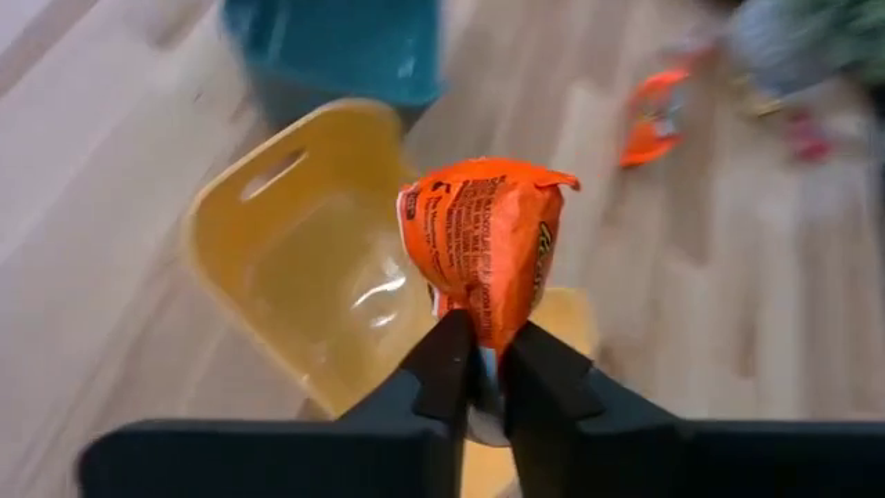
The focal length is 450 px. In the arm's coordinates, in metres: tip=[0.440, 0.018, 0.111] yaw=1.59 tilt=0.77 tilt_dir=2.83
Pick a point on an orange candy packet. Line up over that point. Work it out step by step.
Orange candy packet: pixel (483, 248)
Going straight down, the gripper lands at: (486, 330)
Gap right in the image ≈ -0.010 m
Gap up in the image ≈ 0.011 m
Image right, in the arm's axes = (cos(yaw), sin(yaw)) = (cos(1.59), sin(1.59)) = (-0.019, 1.000)
Image up, in the arm's axes = (-sin(yaw), cos(yaw)) = (-1.000, -0.019)
Move = gap right * image right + gap up * image up = -0.010 * (-0.019, 1.000) + 0.011 * (-1.000, -0.019) = (-0.011, -0.010) m
New position = tip + move = (0.440, 0.018) + (-0.011, -0.010) = (0.429, 0.008) m
Length of the move = sqrt((-0.011)^2 + (-0.010)^2) = 0.015 m
Lined up before the move (within 0.02 m)? 0.015 < 0.02, so yes
